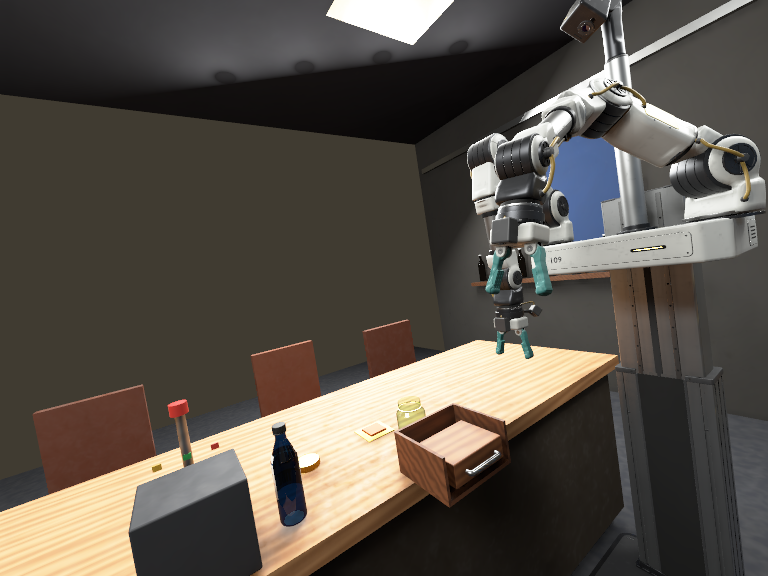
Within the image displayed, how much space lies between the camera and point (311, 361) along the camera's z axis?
2344mm

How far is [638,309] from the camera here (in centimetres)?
94.3

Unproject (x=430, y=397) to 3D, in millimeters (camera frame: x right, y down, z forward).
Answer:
(188, 442, 1307)

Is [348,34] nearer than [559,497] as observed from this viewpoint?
No

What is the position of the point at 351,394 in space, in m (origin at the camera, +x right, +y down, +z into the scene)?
(-0.149, 0.487, 1.478)

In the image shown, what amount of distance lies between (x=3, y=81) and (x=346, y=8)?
233.2 cm

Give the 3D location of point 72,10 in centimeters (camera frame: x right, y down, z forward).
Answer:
(-167.0, -148.8, 173.4)

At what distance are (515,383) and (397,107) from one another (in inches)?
117.98

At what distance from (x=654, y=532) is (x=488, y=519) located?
516mm

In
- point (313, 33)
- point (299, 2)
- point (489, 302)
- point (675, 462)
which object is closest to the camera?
point (675, 462)

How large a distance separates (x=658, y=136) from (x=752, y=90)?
7.440 ft

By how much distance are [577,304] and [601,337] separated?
33.3 centimetres

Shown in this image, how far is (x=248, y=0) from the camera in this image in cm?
183.5

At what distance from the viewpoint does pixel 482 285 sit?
3667 millimetres

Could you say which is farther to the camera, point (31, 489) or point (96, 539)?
point (31, 489)

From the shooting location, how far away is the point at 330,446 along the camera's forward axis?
3.411ft

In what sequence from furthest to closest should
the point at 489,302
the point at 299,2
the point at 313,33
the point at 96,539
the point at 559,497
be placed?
1. the point at 489,302
2. the point at 313,33
3. the point at 299,2
4. the point at 559,497
5. the point at 96,539

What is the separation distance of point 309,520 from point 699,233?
1.005m

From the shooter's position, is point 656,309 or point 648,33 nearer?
point 656,309

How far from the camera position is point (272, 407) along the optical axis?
217.9 cm

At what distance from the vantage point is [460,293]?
4.069 meters

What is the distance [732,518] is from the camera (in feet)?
2.862

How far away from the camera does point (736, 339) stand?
2125mm
